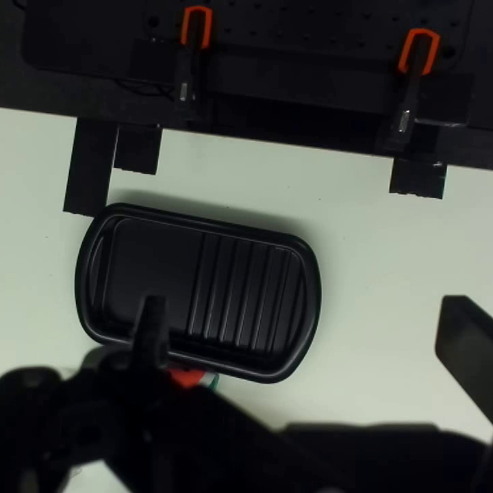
Prompt: the black tray how wide
Answer in a sentence.
Response: Width-wise, the black tray comes in at 153 mm.

Prompt: What's the depth to the black tray? Answer in a sentence.
Response: The black tray has a depth from the camera of 534 mm.

Prompt: Could you tell me how long the black tray is in the real world? Answer in a sentence.
Response: Taking its longest dimension, the black tray measures about 257 mm.

